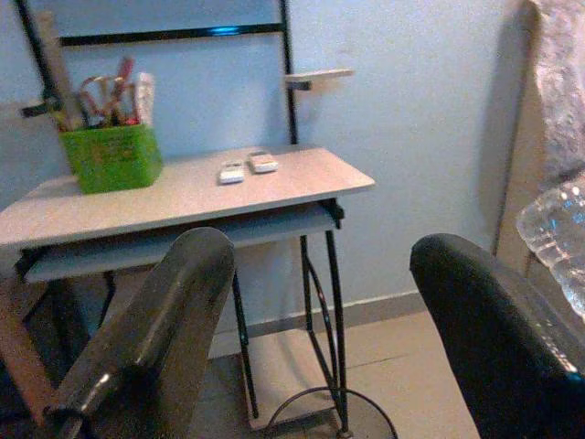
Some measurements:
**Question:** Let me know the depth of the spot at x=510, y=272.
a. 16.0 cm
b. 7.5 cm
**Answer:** b.

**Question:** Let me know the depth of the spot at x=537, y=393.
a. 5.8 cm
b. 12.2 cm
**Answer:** a.

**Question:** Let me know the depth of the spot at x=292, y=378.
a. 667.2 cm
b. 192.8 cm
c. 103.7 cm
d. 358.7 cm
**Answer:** c.

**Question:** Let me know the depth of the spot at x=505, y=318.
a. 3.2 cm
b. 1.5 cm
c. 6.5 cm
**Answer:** c.

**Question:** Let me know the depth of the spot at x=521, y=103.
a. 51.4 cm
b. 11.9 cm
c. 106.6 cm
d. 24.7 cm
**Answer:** c.

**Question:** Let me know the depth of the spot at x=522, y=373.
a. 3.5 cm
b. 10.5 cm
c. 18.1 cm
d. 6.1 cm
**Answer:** d.

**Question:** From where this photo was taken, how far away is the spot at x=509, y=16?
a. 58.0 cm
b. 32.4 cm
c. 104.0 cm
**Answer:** c.

